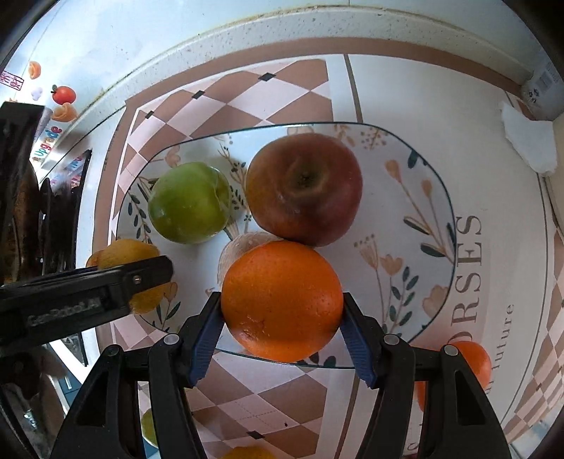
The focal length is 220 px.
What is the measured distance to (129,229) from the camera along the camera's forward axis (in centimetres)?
17.5

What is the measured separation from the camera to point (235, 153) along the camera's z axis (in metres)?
0.155

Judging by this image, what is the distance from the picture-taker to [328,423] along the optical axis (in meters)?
0.136

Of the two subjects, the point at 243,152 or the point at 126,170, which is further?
the point at 126,170

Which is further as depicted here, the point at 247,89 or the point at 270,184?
the point at 247,89

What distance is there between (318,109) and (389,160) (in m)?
0.079

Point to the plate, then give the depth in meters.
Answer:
(437, 198), 0.109 meters

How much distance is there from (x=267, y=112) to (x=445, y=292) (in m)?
0.197

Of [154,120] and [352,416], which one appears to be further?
[154,120]

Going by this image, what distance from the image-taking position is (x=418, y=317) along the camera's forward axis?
10.8cm

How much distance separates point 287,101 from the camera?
0.168 meters

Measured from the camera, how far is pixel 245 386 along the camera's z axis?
0.156 meters

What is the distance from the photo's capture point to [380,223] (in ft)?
0.442

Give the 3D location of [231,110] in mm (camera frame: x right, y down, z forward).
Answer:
(-47, -125, 181)

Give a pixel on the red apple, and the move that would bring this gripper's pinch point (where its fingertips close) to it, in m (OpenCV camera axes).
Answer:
[304,189], offset (0.010, -0.059, -0.035)

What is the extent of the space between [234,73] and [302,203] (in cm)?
20.2

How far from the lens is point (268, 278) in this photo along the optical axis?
88 millimetres

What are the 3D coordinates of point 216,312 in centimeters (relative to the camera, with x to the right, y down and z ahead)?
(-2.9, 3.3, 9.3)

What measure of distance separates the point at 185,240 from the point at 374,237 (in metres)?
0.125
